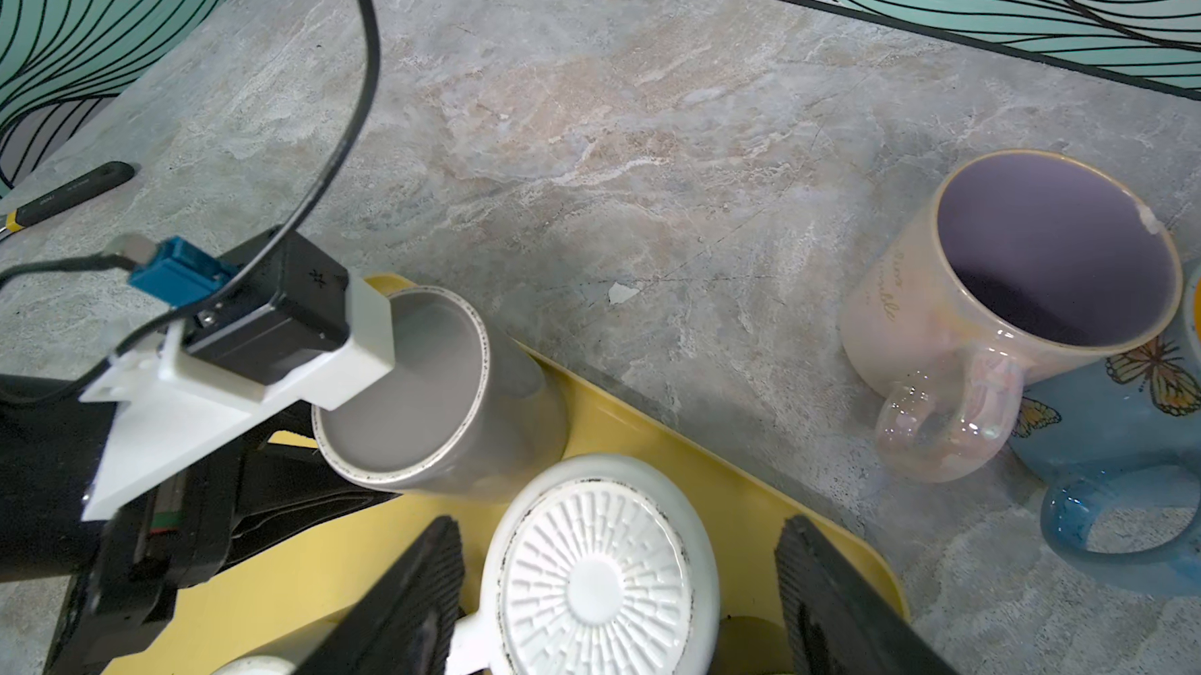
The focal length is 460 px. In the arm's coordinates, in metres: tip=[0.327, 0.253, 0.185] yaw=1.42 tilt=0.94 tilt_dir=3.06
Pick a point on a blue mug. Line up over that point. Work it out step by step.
Blue mug: at (1129, 430)
Going straight down, the gripper lands at: (631, 536)
Offset right in the image: about 0.202 m
Offset up in the image: about 0.035 m
Image right, in the arm's axes = (cos(yaw), sin(yaw)) = (cos(1.42), sin(1.42)) = (0.150, 0.989)
Image up, in the arm's axes = (-sin(yaw), cos(yaw)) = (-0.989, 0.150)
Move = offset right * image right + offset up * image up = 0.202 * (0.150, 0.989) + 0.035 * (-0.989, 0.150) = (-0.004, 0.205) m
Goal = tip + move = (0.327, 0.253) + (-0.004, 0.205) = (0.323, 0.458) m
Length of the move = sqrt((-0.004)^2 + 0.205^2) = 0.205 m
Lined up to begin with (within 0.02 m)? 0.205 >= 0.02, so no
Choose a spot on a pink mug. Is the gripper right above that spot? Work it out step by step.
Pink mug: at (1026, 278)
Going straight down, the gripper lands at: (631, 536)
Offset right in the image: about 0.207 m
Offset up in the image: about 0.110 m
Image right, in the arm's axes = (cos(yaw), sin(yaw)) = (cos(1.42), sin(1.42)) = (0.150, 0.989)
Image up, in the arm's axes = (-sin(yaw), cos(yaw)) = (-0.989, 0.150)
Move = offset right * image right + offset up * image up = 0.207 * (0.150, 0.989) + 0.110 * (-0.989, 0.150) = (-0.078, 0.221) m
Goal = tip + move = (0.327, 0.253) + (-0.078, 0.221) = (0.249, 0.474) m
Length of the move = sqrt((-0.078)^2 + 0.221^2) = 0.234 m
Lined up (within 0.02 m)? 0.234 >= 0.02, so no
